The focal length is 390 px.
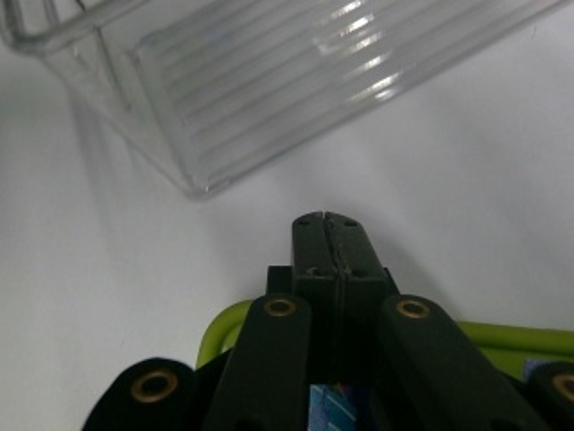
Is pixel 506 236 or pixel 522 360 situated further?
pixel 506 236

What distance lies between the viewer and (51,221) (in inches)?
6.11

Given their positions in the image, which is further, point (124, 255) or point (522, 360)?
point (124, 255)

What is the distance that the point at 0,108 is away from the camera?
7.53 inches

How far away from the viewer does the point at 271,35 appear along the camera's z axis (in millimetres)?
166

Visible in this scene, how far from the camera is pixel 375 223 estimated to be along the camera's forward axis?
124 mm

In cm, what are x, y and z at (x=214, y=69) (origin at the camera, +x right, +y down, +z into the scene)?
(-3.1, -6.2, 16.5)

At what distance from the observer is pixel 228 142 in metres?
0.149

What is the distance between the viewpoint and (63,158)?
167 millimetres

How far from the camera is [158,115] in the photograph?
0.161m

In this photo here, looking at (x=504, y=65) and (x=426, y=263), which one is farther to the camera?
(x=504, y=65)

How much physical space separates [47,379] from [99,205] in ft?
0.209

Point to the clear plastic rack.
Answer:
(282, 81)

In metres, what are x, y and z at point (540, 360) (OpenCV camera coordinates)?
(0.051, 0.029, 0.078)

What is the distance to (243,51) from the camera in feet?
0.543

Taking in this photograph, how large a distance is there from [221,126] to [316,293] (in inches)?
3.80

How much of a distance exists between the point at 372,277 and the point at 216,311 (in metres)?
0.066

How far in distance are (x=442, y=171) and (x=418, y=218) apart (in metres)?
0.018
